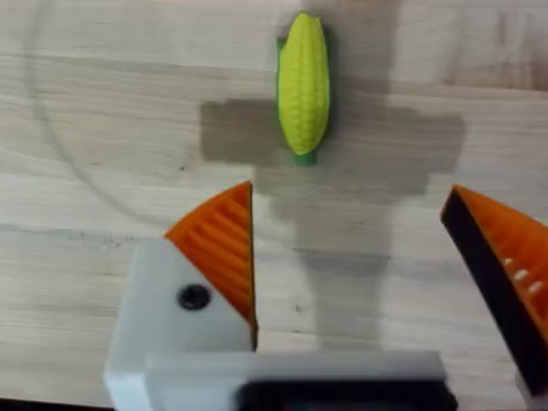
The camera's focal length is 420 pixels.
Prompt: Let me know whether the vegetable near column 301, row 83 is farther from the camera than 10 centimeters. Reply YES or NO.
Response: YES

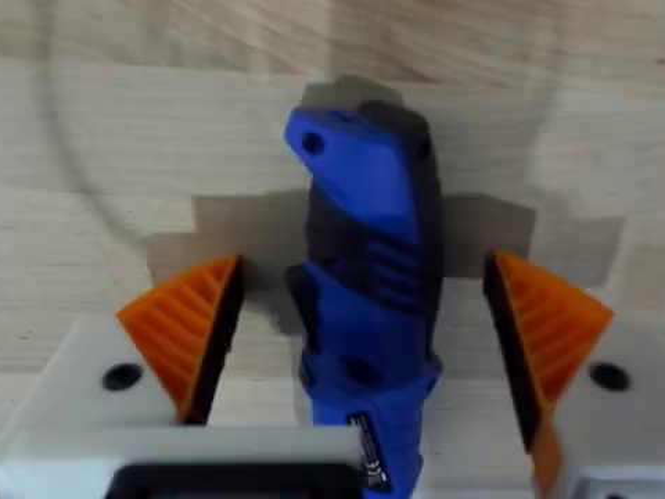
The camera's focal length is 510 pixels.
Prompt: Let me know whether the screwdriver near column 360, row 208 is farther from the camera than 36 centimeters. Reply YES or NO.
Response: NO

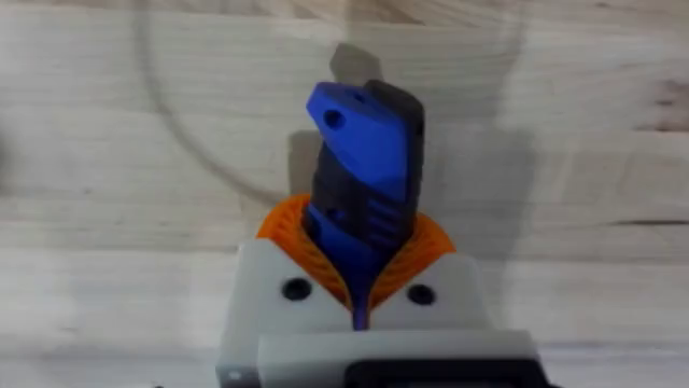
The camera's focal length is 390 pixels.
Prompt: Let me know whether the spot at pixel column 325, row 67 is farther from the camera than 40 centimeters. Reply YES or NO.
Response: NO

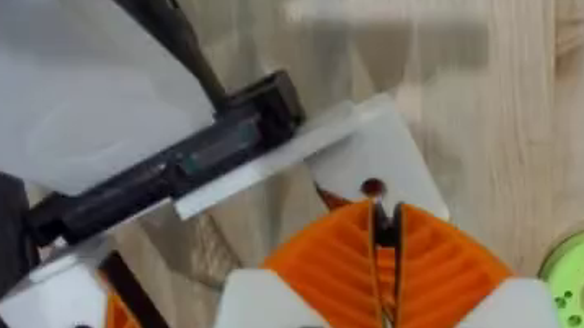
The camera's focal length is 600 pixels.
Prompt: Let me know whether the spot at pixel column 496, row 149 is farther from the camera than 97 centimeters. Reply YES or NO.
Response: NO

